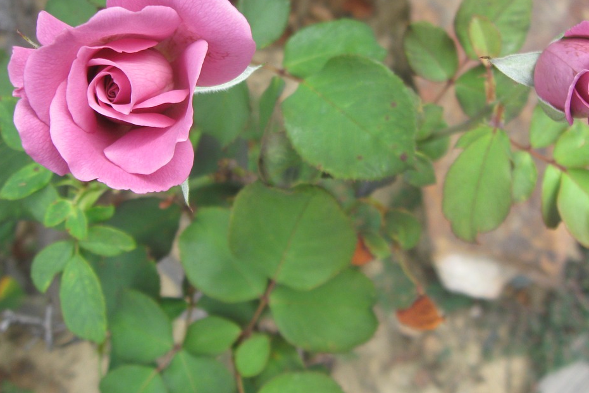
So which is further, the rose petal near 86,36 or the twig near 31,322?
A. the rose petal B. the twig
B
Depth reading at the fallen leaf near 421,314?
A. 483 mm B. 983 mm
A
How long is the rose petal near 86,36, as best you can tell?
A. 579 mm B. 125 mm C. 269 mm D. 58 mm
D
